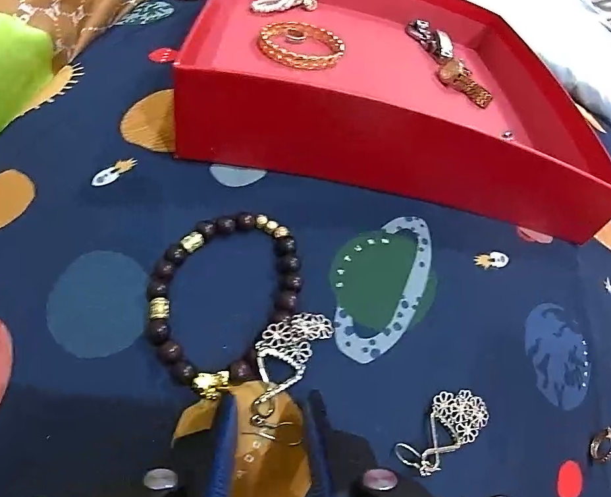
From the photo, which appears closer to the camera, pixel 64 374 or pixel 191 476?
pixel 191 476

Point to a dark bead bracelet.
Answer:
(226, 300)

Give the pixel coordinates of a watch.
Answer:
(450,60)

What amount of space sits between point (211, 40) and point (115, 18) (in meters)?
0.121

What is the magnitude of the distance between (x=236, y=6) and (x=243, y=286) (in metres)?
0.251

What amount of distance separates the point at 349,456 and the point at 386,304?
0.082 metres

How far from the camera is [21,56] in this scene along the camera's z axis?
0.552 ft

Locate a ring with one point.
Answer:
(606, 443)

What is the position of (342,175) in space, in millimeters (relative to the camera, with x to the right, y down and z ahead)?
(17, -33, 182)

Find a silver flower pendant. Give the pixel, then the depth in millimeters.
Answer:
(286, 350), 137 millimeters

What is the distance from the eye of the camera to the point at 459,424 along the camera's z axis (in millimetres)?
137

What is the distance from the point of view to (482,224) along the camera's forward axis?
19.7 cm

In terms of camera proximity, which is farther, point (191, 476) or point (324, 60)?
point (324, 60)

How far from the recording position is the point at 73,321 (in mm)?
124

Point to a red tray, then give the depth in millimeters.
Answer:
(374, 146), 166 millimeters

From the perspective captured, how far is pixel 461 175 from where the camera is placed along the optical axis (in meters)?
0.178

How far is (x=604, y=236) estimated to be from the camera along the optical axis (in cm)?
23.3

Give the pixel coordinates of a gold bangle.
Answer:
(300, 43)

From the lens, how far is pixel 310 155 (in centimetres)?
17.3

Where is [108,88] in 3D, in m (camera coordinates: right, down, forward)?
(-0.109, -0.095, 0.200)

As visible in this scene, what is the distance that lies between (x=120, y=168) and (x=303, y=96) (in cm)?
8.7

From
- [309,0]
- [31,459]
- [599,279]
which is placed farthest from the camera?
[309,0]

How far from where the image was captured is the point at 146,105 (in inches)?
7.69
